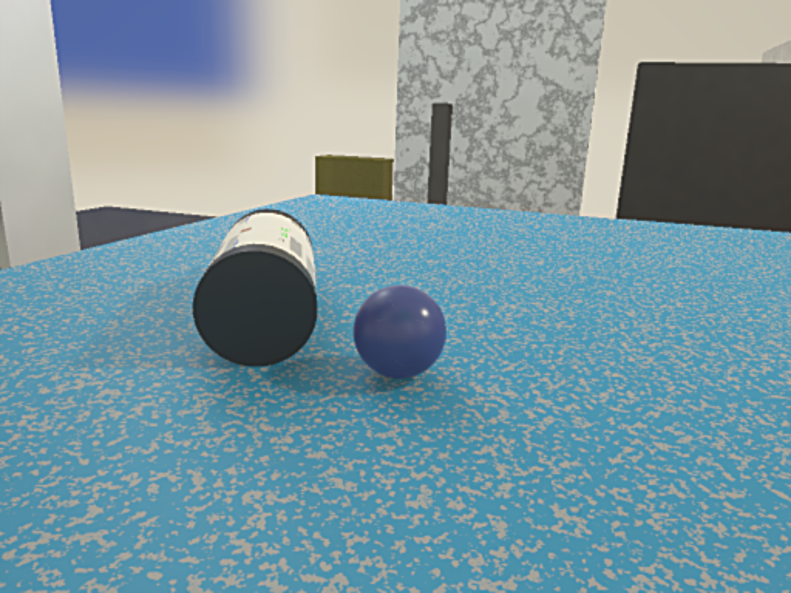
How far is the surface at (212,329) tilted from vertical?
0 degrees

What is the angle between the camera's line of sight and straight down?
73 degrees

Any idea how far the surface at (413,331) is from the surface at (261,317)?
7 cm

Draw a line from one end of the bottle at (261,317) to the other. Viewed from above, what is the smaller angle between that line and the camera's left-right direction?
81 degrees

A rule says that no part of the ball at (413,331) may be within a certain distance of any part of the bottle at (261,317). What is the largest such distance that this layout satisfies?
2 cm

